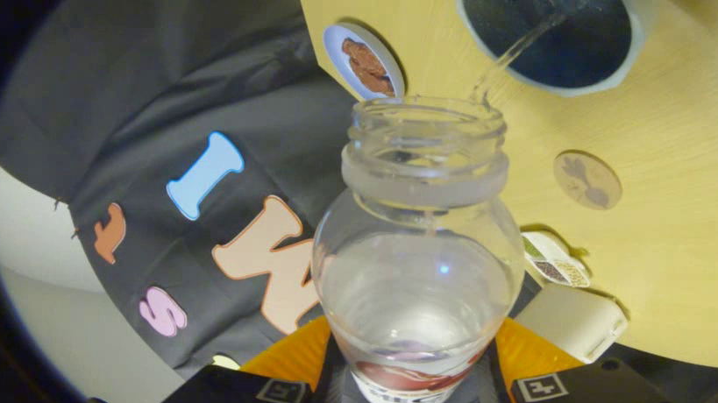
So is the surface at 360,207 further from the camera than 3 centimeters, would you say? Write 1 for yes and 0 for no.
1
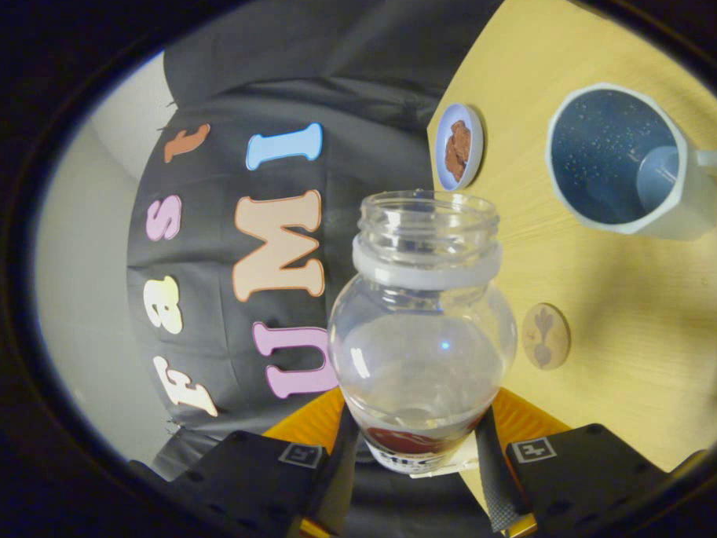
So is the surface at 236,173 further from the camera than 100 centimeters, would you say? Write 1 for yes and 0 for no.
0
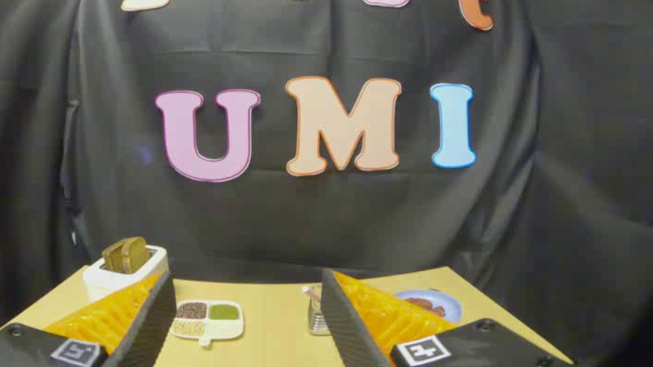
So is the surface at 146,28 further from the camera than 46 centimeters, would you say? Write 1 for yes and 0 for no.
1
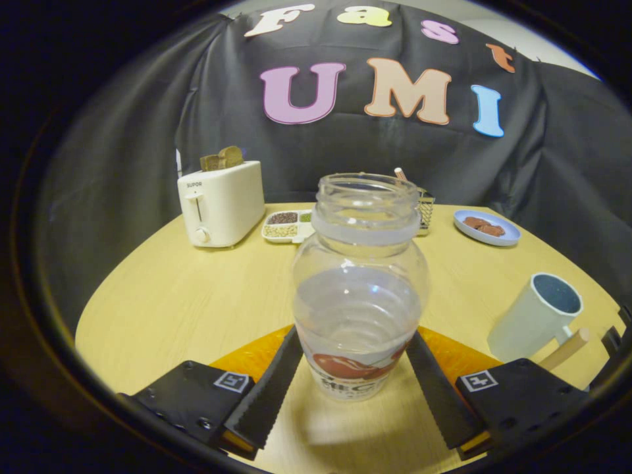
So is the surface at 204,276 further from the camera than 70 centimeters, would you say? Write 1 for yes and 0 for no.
0
